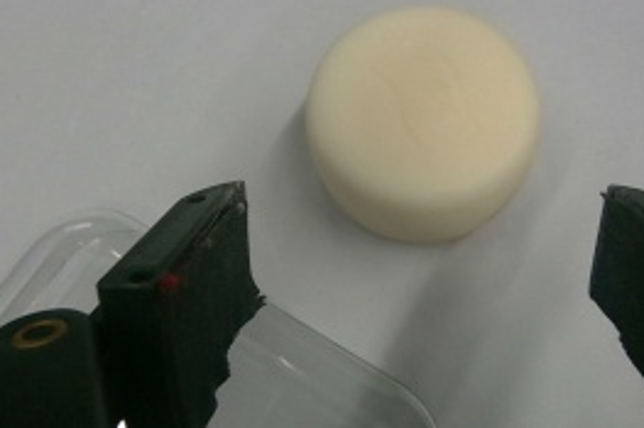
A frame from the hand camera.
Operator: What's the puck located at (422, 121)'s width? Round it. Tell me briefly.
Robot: That'd be about 0.06 meters.
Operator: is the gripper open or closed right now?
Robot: it's open
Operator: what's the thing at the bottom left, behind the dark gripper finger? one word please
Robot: container
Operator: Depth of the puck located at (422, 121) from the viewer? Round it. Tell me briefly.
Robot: About 0.14 meters.
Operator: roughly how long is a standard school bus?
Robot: about 10 to 14 meters
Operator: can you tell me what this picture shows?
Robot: a pale, round, cream-colored disc sits on a light grey surface between two dark gripper fingers, with a clear plastic container partly visible at the lower left.
